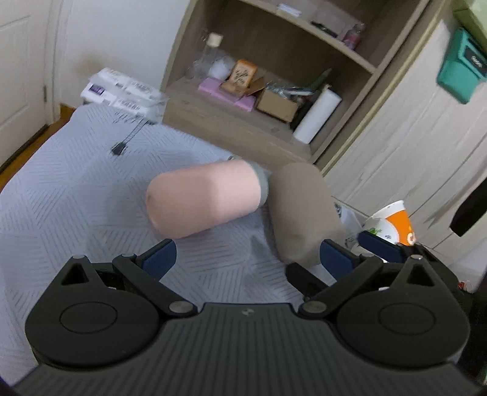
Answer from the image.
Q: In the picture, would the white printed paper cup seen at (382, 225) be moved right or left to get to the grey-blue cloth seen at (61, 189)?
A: left
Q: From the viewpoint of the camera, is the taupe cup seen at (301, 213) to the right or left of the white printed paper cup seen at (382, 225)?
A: left
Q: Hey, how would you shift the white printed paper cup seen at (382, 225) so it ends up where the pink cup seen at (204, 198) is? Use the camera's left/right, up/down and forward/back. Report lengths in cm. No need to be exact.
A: 23 to the left, 5 up, 9 back
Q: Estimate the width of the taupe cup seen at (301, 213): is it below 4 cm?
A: No.
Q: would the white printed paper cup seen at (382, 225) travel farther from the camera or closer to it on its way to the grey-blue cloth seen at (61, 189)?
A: closer
